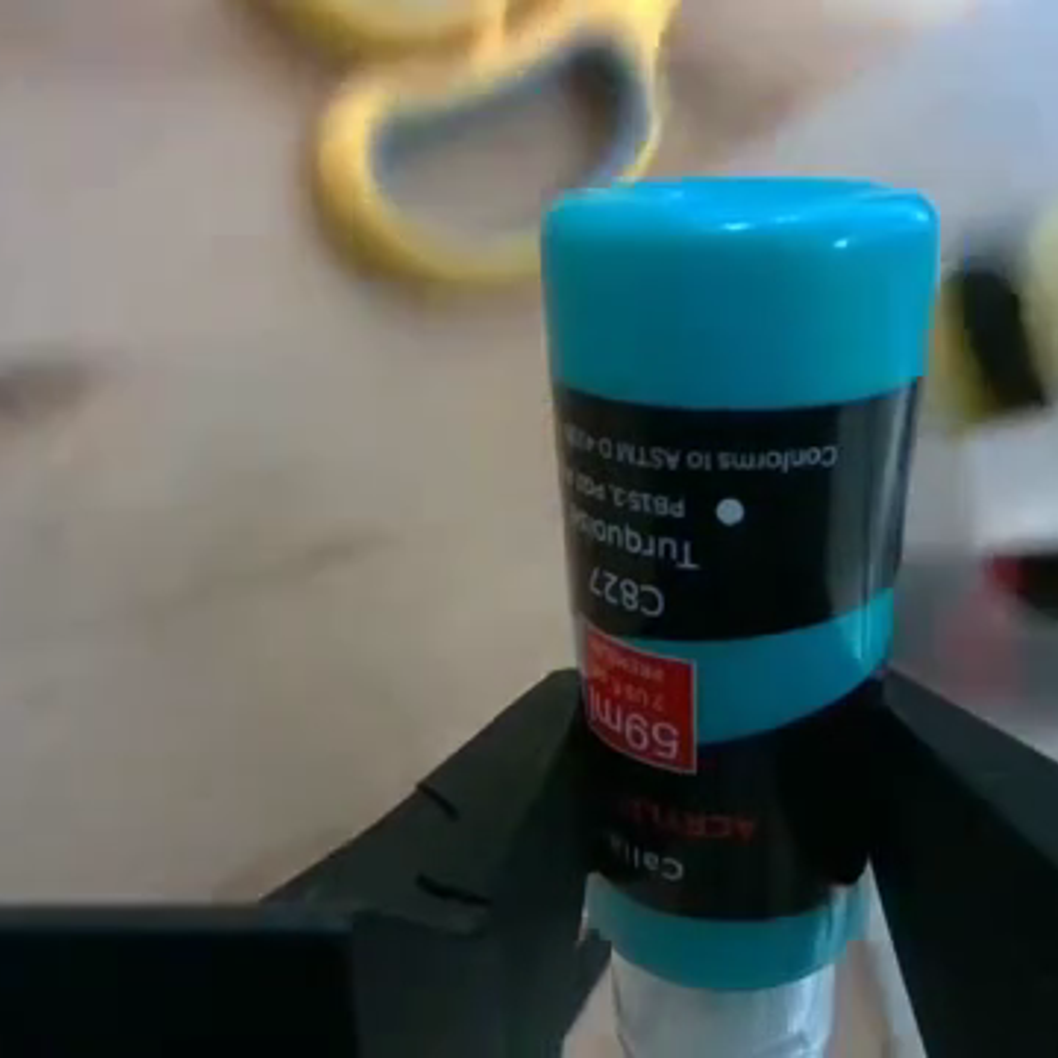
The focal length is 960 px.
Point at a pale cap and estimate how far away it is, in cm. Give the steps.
Location: (724, 1015)
Edge pixels: (618, 1008), (833, 1008)
Span in the image = 833 − 618 = 215 px
Actual span ≈ 2.4 cm
Distance = focal length × actual span ÷ span in the image = 960 × 2.4 ÷ 215 = 10.7 cm
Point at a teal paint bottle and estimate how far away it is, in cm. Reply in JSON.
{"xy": [730, 501], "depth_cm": 8.1}
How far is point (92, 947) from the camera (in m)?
0.035
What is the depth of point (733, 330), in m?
0.076
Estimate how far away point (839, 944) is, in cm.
10.2
